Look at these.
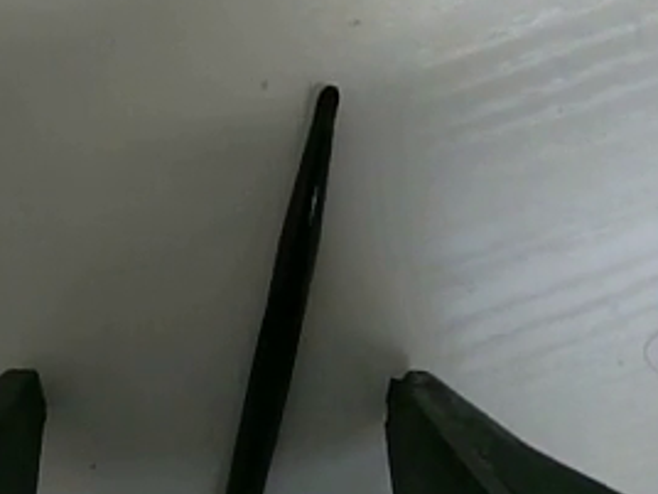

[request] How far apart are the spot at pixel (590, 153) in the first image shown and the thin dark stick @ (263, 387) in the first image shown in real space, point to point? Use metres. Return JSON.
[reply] {"value_m": 0.06}
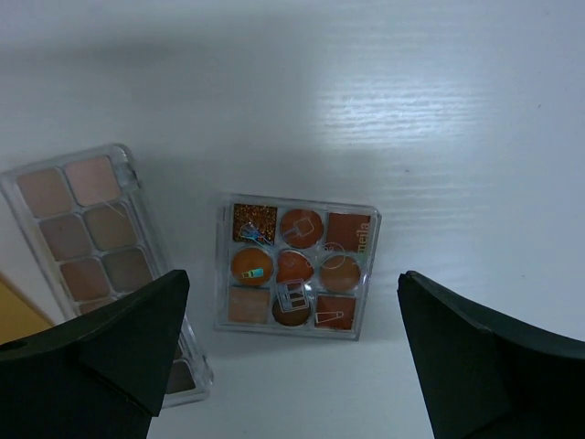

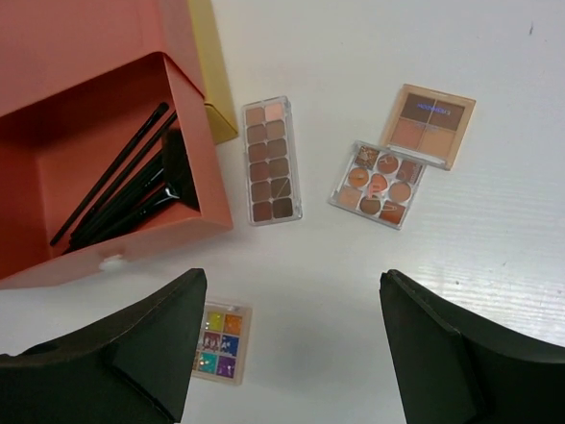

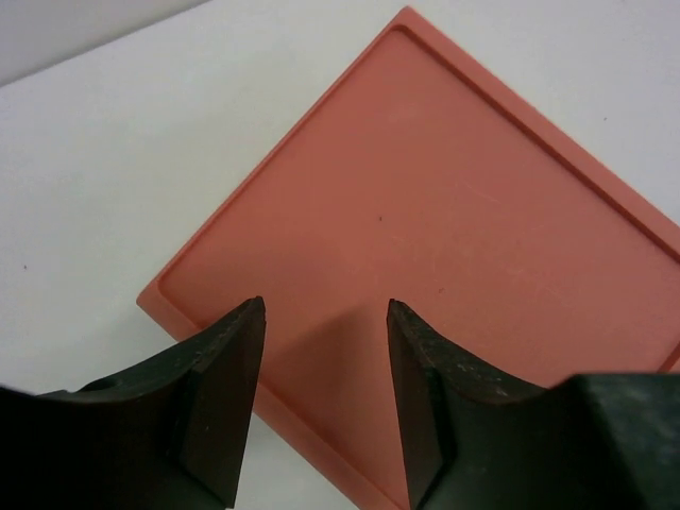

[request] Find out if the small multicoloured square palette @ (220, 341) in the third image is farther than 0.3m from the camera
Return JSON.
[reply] {"value": true}
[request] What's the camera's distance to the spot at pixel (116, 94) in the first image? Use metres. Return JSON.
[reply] {"value_m": 0.13}
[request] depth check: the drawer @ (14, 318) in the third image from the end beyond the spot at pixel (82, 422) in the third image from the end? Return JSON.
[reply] {"value": true}
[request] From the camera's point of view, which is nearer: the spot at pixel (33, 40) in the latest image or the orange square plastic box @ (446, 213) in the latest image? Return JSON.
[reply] {"value": "orange square plastic box @ (446, 213) in the latest image"}
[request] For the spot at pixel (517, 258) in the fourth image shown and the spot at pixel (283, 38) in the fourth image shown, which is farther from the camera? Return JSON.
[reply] {"value": "spot at pixel (283, 38) in the fourth image shown"}
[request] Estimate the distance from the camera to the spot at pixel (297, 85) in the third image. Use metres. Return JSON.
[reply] {"value_m": 0.40}
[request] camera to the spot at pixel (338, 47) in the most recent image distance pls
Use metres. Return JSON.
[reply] {"value_m": 0.34}
